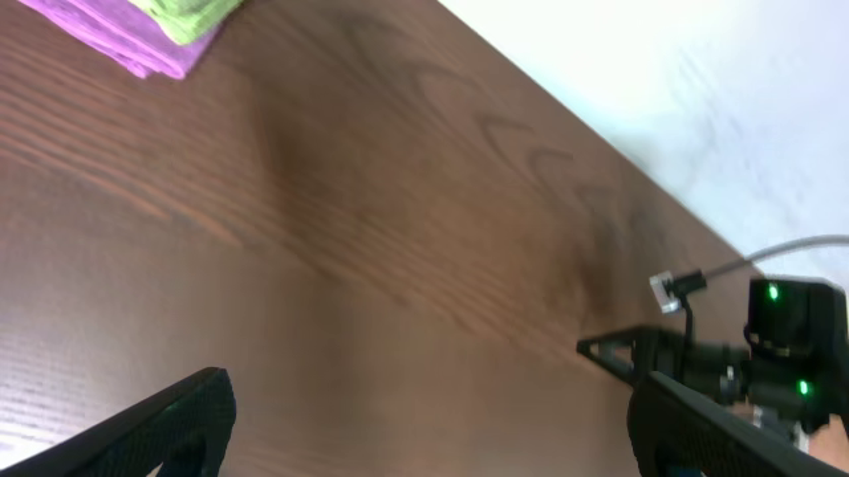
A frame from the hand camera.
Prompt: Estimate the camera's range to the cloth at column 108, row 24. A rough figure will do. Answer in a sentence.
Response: The estimated depth of the cloth at column 108, row 24 from the camera is 312 mm.

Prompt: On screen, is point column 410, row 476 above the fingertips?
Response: No.

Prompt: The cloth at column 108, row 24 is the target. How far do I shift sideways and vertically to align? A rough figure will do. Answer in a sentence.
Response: In the wrist camera view, aligning the jaws with the cloth at column 108, row 24 takes a move of 234 mm to the left and 76 mm up.

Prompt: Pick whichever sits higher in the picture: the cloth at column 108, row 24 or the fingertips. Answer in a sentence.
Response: The cloth at column 108, row 24 is higher in the picture.

